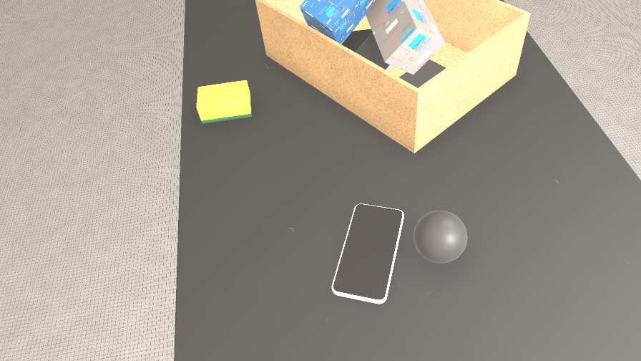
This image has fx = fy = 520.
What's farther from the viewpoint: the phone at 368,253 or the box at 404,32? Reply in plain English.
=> The box, by depth.
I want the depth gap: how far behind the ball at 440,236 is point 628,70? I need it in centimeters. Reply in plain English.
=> 151.2 centimeters farther.
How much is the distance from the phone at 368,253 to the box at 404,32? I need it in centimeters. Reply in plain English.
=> About 34.2 centimeters apart.
